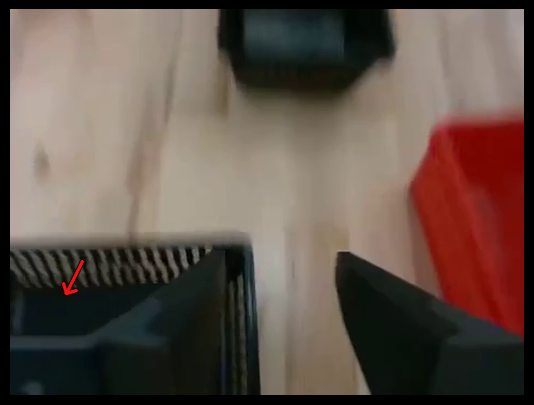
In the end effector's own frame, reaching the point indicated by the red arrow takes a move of 126 mm left, 71 mm down and 88 mm forward.
